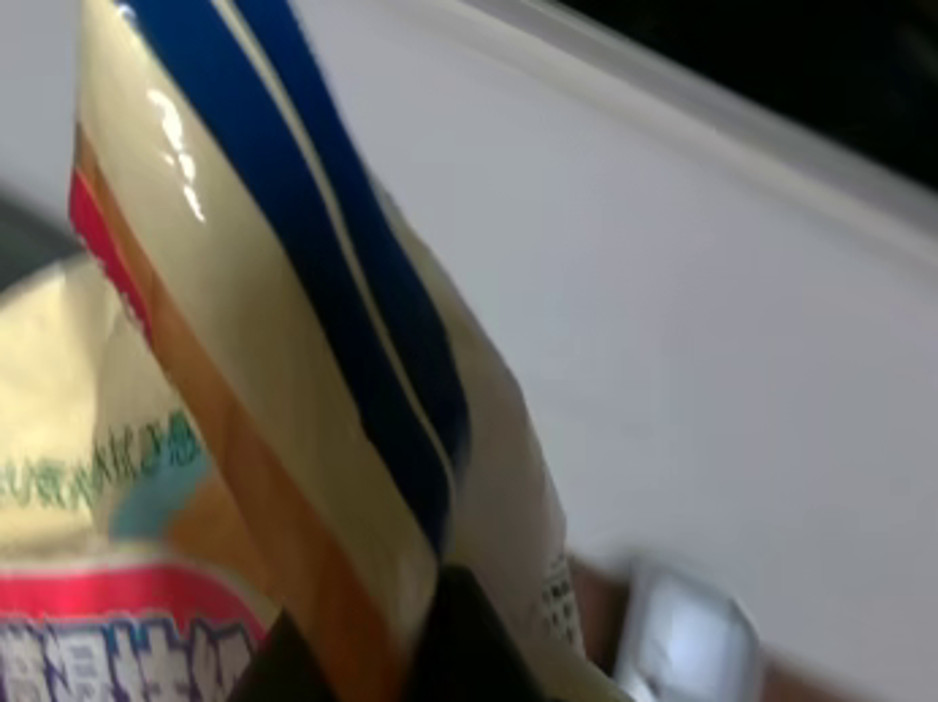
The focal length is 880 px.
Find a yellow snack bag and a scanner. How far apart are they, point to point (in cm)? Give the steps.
Yellow snack bag: pixel (261, 359), depth ≈ 7.6 cm
Scanner: pixel (689, 662), depth ≈ 60.2 cm
Offset in the image plane ≈ 33.1 cm
Depth offset = 60.2 − 7.6 = 52.6 cm
Straight-line distance = √(offset in the image plane² + depth offset²) = √(33.1² + 52.6²) = 62.1 cm
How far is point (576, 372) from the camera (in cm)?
60.1
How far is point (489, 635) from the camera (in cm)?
7.3
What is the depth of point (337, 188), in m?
0.079
